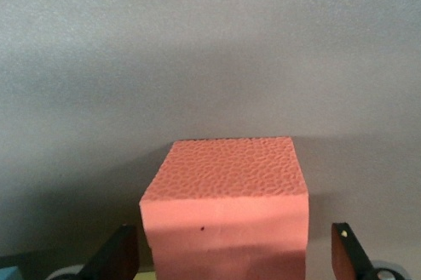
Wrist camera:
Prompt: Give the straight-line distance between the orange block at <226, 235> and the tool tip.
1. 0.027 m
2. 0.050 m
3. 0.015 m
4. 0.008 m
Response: 2

